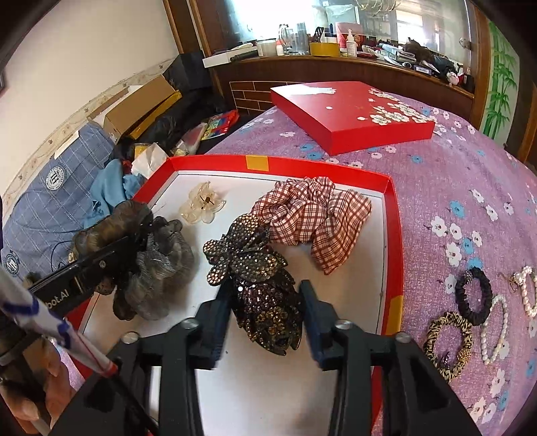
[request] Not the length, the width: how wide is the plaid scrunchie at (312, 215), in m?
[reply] Roughly 0.072 m.
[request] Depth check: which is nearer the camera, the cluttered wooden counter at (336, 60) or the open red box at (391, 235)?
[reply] the open red box
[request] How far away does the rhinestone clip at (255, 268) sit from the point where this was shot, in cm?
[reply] Depth: 9.8 cm.
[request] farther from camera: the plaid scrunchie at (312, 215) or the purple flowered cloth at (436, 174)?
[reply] The purple flowered cloth is the farther one.
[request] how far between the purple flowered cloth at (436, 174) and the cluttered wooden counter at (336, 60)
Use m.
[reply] Estimated: 0.559 m.
